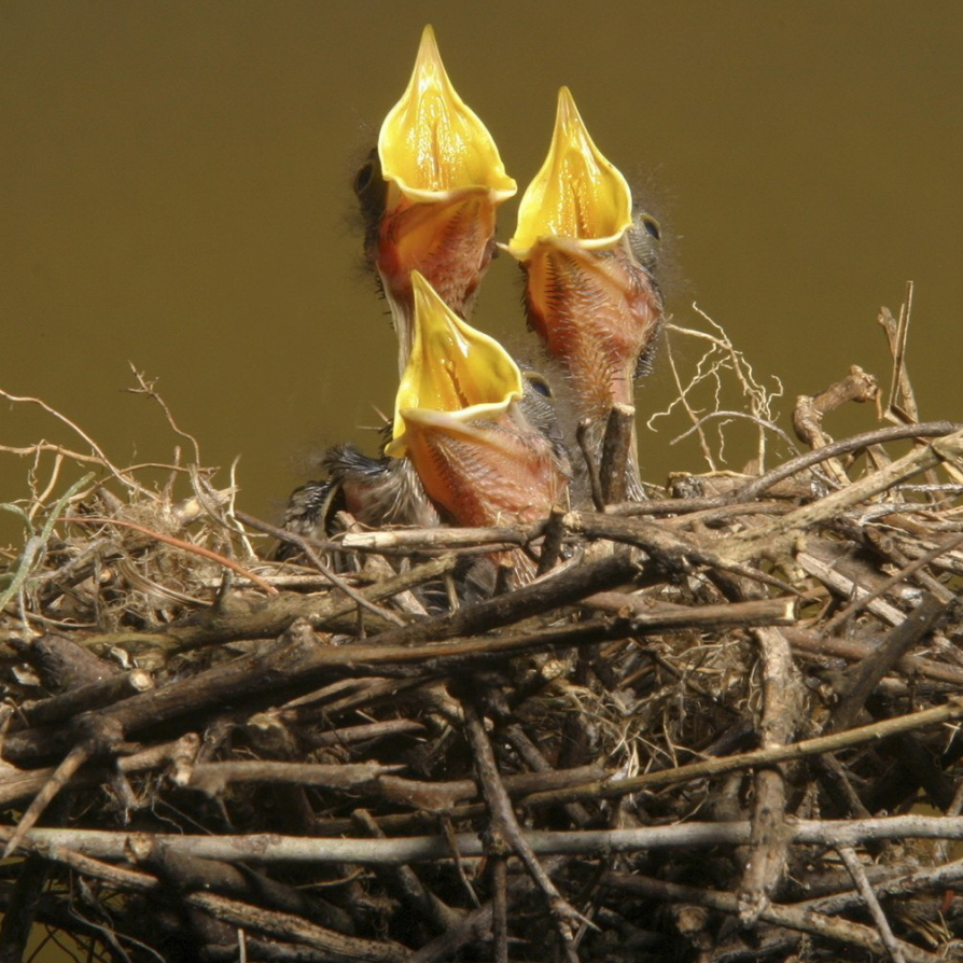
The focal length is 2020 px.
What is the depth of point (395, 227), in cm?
34.0
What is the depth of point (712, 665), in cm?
27.3
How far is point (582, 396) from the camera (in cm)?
34.7
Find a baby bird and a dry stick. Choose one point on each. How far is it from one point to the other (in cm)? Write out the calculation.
Baby bird: pixel (590, 275), depth ≈ 33.9 cm
Dry stick: pixel (783, 750), depth ≈ 24.8 cm
Offset across the image ≈ 6.9 cm
Depth offset = 33.9 - 24.8 = 9.1 cm
Distance = √(offset across the image² + depth offset²) = √(6.9² + 9.1²) = 11.4 cm
